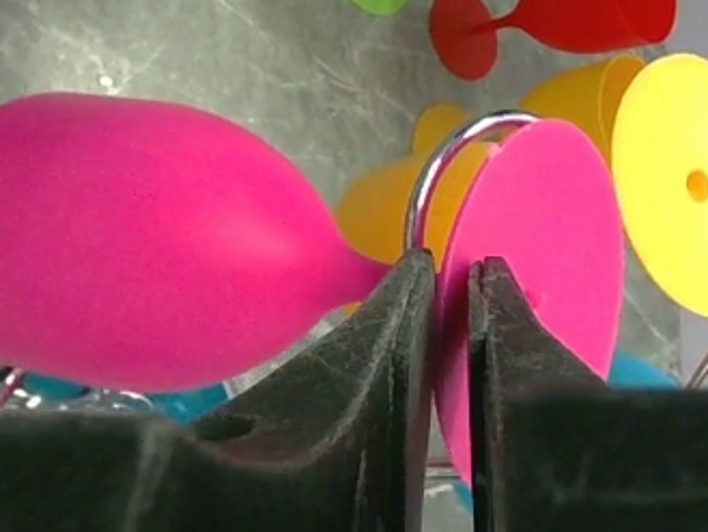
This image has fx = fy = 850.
Which is closer: the spot at pixel <80, 470>, the spot at pixel <485, 253>?
the spot at pixel <80, 470>

Which one's further back, the spot at pixel <218, 253> or the spot at pixel <246, 95>?
the spot at pixel <246, 95>

Estimate the camera's range to the spot at pixel <644, 431>.
3.3 cm

Tell me: the spot at pixel <354, 117> or the spot at pixel <681, 7>, which is nearer the camera?
the spot at pixel <354, 117>

